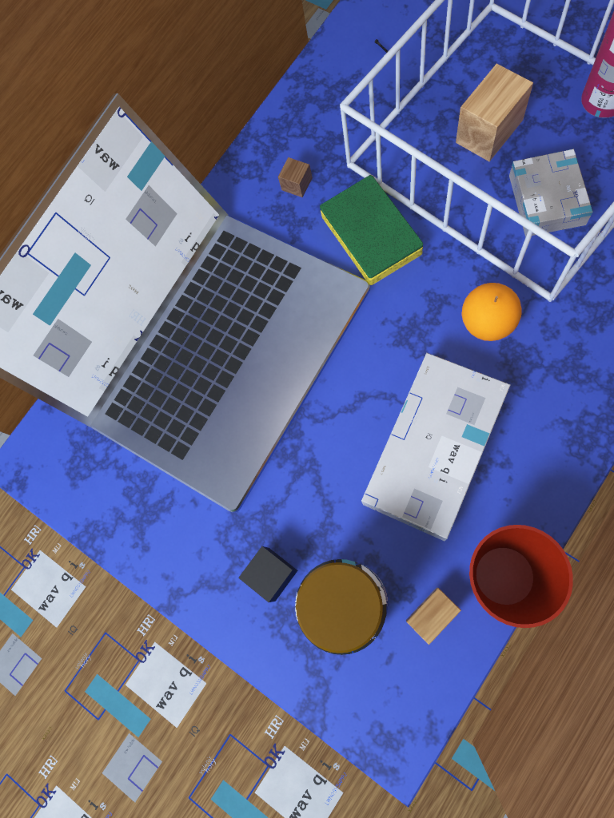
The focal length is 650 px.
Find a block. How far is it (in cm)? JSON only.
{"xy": [268, 574], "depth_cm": 65.8}
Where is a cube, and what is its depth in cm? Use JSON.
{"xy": [295, 176], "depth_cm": 78.2}
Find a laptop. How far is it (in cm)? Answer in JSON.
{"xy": [165, 312], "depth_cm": 77.8}
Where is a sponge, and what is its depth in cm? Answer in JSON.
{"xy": [371, 229], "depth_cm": 75.6}
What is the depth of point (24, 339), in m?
0.670
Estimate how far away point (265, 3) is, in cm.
116.0
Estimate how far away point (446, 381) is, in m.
0.684
